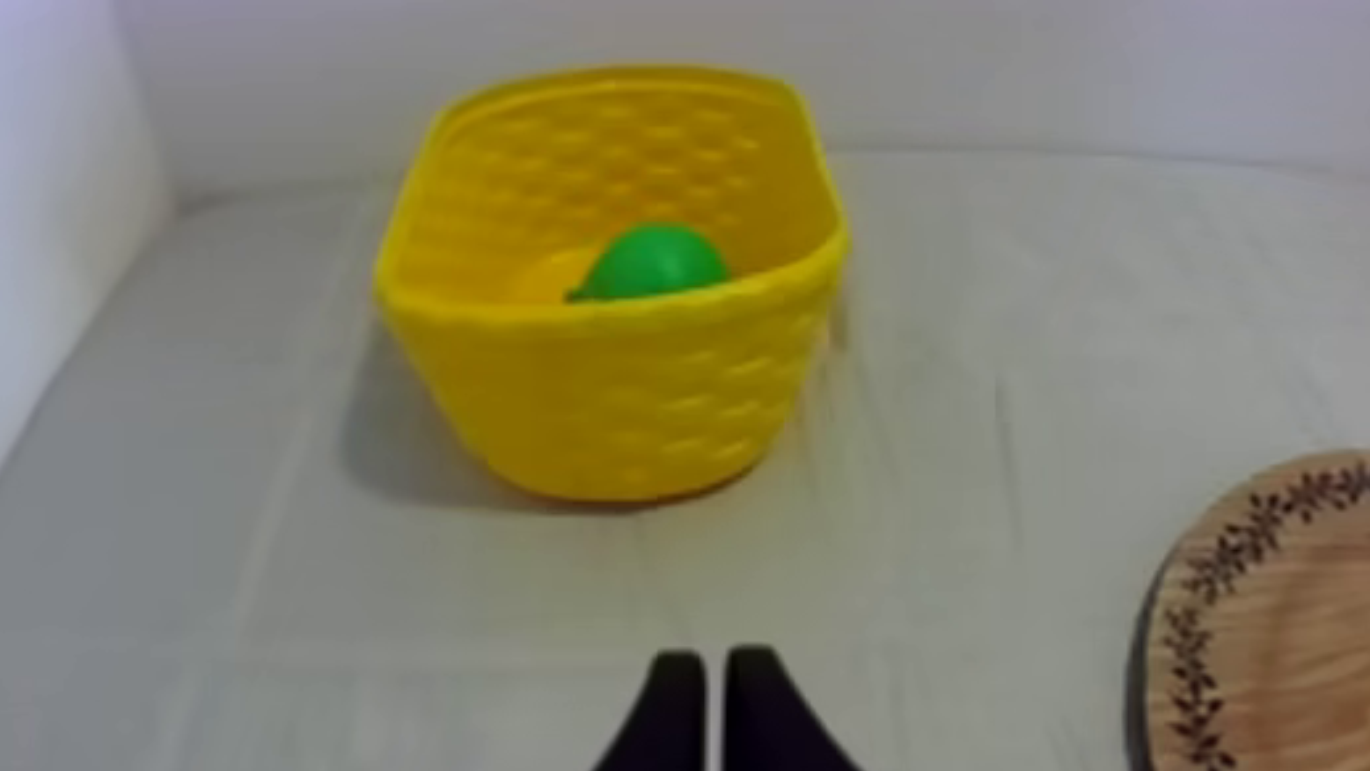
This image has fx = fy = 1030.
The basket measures 7 inches across.
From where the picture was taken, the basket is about 16 inches away.
